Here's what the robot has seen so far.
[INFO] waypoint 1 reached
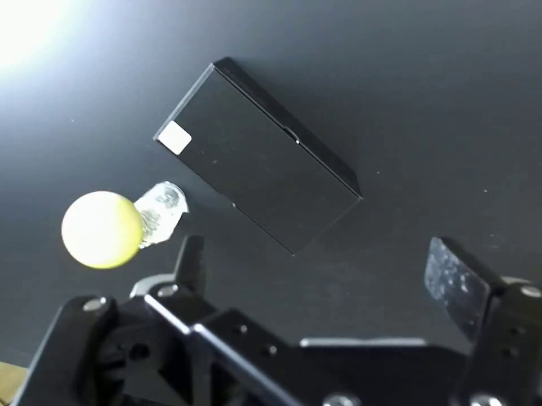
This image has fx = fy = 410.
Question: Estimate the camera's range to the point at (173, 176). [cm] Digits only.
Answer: 52.4

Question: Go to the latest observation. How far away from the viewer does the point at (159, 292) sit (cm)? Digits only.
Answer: 11.2

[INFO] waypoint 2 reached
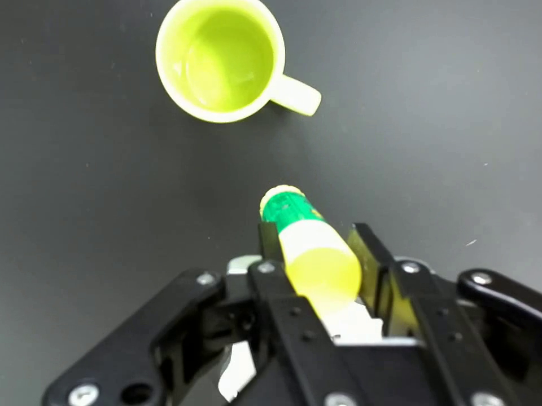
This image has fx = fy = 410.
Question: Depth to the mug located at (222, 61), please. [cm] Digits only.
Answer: 36.1

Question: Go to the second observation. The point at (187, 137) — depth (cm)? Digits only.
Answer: 38.2

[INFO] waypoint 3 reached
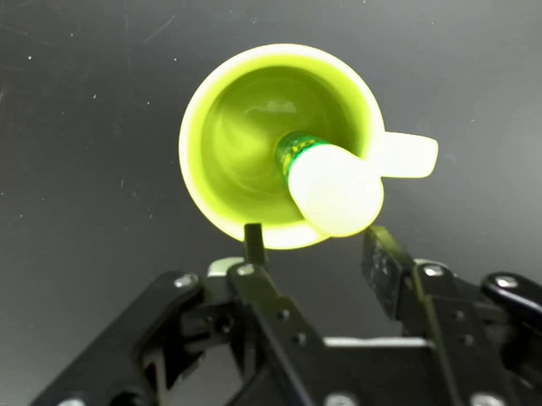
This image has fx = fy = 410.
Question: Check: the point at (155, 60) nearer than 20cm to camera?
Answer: no

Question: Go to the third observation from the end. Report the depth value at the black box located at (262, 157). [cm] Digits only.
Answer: 42.0

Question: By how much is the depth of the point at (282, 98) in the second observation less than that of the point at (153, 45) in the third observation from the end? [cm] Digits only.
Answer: 15.9

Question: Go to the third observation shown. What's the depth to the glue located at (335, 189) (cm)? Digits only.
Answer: 15.6

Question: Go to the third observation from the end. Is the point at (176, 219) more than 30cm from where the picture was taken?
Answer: yes

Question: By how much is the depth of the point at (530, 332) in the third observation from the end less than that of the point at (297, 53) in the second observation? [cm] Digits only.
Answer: 27.5

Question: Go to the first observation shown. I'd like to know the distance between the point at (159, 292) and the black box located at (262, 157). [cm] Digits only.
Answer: 31.7

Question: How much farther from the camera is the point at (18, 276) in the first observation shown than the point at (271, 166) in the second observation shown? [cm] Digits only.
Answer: 22.7

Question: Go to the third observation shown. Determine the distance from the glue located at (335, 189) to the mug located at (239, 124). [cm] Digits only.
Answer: 12.0

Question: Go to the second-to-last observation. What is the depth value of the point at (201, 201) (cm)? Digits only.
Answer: 39.6

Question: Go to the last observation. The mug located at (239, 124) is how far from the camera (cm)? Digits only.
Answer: 26.0

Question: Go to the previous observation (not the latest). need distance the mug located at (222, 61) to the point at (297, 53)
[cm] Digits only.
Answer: 6.6

